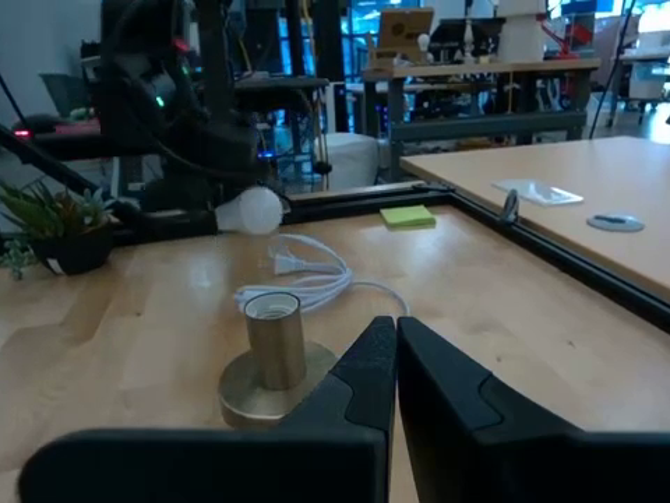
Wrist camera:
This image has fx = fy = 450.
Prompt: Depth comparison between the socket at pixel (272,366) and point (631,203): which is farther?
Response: Point (631,203).

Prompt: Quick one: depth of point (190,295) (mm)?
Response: 539 mm.

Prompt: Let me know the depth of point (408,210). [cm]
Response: 77 cm.

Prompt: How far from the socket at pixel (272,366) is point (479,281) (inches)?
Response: 11 in.

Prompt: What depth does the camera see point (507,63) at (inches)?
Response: 94 in.

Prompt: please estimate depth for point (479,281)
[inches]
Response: 20 in.

